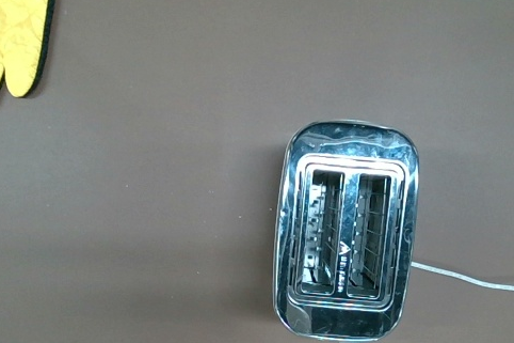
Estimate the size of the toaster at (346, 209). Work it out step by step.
Real span ~ 25.0 cm
Endpoints: (336, 340), (354, 120)
Span in the image = sqrt((354 - 336)**2 + (340 - 120)**2) = 221 px
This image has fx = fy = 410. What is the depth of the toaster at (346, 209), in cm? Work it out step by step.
Distance = focal length * real span / span in the image = 410 * 25.0 / 221 = 46.4 cm
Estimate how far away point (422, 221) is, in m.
0.64
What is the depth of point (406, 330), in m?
0.66
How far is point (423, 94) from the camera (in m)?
0.63
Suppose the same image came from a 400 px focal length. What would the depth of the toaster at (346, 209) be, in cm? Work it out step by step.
Distance = focal length * real span / span in the image = 400 * 25.0 / 221 = 45.2 cm
